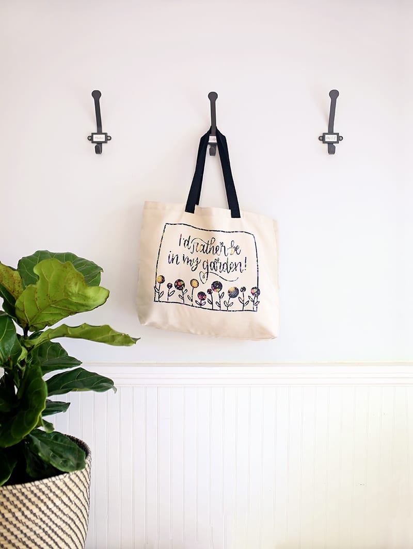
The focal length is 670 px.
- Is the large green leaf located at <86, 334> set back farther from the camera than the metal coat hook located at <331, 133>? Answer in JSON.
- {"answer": false}
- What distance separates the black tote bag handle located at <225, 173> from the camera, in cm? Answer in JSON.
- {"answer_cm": 201.3}
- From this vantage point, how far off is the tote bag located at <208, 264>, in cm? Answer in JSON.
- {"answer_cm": 193.0}
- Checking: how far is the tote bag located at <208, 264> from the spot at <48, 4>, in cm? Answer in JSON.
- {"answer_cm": 94.4}
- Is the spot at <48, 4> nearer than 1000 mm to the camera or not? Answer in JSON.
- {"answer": false}
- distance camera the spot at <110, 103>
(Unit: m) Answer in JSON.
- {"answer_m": 2.064}
